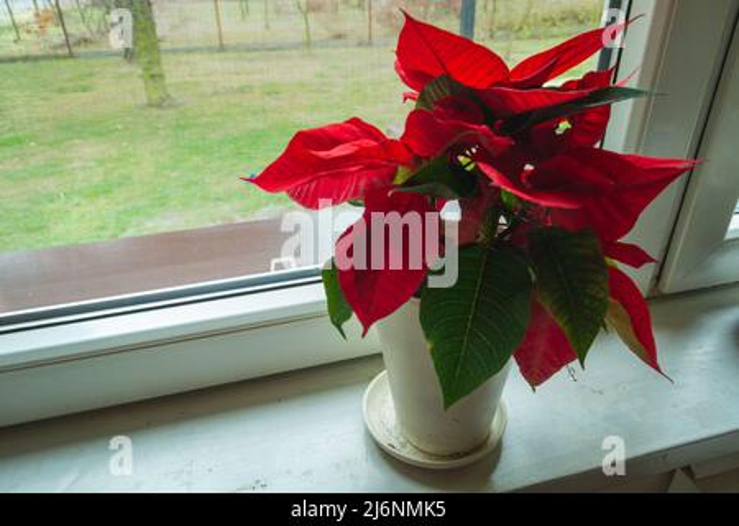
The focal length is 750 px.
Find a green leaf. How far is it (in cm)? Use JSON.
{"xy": [477, 319], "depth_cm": 56.2}
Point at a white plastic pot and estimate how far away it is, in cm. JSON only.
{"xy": [429, 392], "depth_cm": 69.4}
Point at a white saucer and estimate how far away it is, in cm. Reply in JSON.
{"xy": [403, 446], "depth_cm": 77.3}
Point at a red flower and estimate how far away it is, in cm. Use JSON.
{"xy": [495, 199], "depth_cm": 60.5}
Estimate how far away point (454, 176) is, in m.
0.570
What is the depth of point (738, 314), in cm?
102.2
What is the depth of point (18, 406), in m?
0.816
